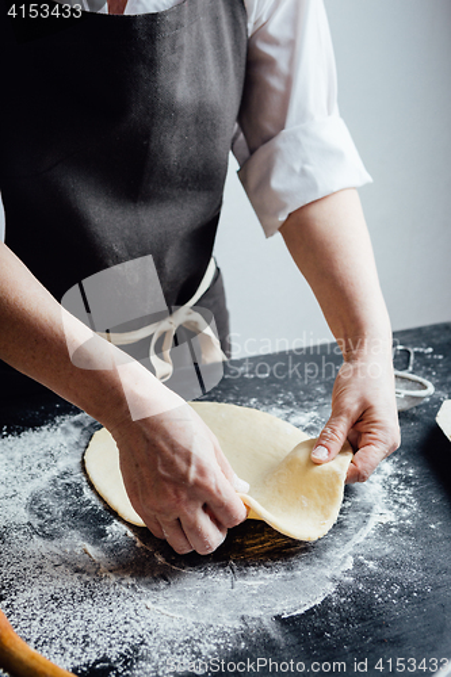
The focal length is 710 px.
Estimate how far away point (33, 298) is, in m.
0.66
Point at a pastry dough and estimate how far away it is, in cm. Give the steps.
Location: (252, 462)
Opposite edges: (87, 451), (341, 481)
Size in the image = √((341 − 87)² + (481 − 451)²) = 256 px
Real size ≈ 28.0 cm
Depth = focal length × real size ÷ size in the image = 710 × 28.0 ÷ 256 = 77.7 cm
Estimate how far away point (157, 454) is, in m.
0.64
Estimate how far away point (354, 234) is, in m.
0.87
